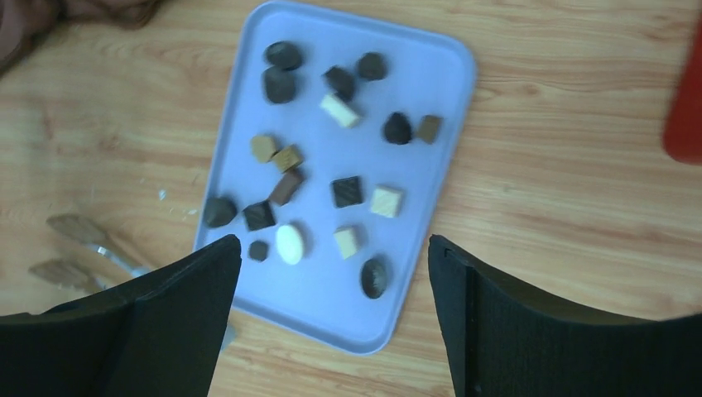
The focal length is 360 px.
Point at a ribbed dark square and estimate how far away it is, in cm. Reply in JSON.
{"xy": [344, 186], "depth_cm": 33.0}
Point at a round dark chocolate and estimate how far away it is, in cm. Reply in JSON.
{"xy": [284, 54], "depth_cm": 32.2}
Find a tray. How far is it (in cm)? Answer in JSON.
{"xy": [305, 295], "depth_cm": 36.5}
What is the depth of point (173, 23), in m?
0.37
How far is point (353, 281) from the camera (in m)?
0.35
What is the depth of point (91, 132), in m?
0.40
